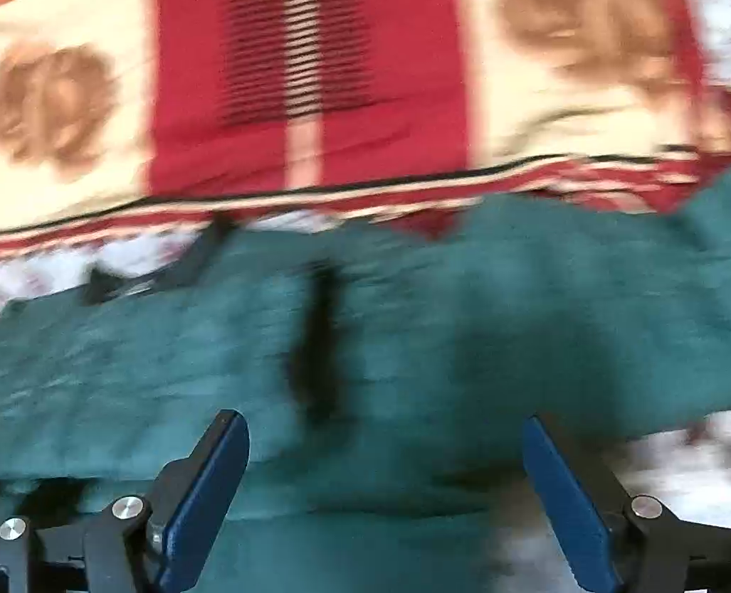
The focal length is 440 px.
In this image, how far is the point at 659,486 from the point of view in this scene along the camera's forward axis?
15.6cm

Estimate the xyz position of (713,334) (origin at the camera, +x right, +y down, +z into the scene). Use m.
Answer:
(0.159, 0.017, 0.155)

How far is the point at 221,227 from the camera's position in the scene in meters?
0.332

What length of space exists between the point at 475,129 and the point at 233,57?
0.665 feet

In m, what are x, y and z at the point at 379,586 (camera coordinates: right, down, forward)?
(0.004, 0.103, 0.131)

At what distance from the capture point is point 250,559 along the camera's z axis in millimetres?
148

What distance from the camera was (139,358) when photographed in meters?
0.223

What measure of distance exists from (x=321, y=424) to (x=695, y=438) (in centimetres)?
18.6

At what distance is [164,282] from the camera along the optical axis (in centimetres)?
31.3

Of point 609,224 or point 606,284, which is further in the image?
point 609,224

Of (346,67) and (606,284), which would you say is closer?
(606,284)

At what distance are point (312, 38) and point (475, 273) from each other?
9.52 inches

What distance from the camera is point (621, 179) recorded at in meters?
0.290

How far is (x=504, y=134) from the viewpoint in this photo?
1.001 ft

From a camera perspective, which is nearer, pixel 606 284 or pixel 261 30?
pixel 606 284

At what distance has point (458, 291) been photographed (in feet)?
0.637

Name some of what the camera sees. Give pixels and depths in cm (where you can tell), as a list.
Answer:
- black strap (314, 339)
- jacket (517, 311): 17.7 cm

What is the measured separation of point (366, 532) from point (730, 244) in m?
0.250
